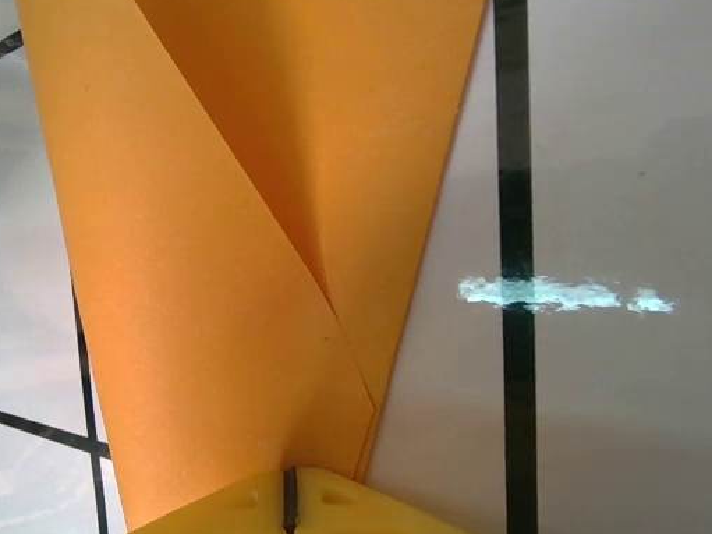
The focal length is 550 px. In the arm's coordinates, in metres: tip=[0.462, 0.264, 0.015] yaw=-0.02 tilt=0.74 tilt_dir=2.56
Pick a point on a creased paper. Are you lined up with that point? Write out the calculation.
Creased paper: pixel (238, 237)
Where the gripper would land if lowered vertically: (303, 494)
Error right in the image ~ -0.004 m
Error up in the image ~ 0.045 m
Image right, in the arm's axes = (cos(yaw), sin(yaw)) = (cos(-0.02), sin(-0.02)) = (1.000, -0.020)
Image up, in the arm's axes = (-sin(yaw), cos(yaw)) = (0.020, 1.000)
Move = error right * image right + error up * image up = -0.004 * (1.000, -0.020) + 0.045 * (0.020, 1.000) = (-0.003, 0.045) m
Goal = tip + move = (0.462, 0.264) + (-0.003, 0.045) = (0.459, 0.309) m
Length of the move = sqrt((-0.003)**2 + 0.045**2) = 0.045 m
Lined up (within 0.02 m)? 0.045 >= 0.02, so no
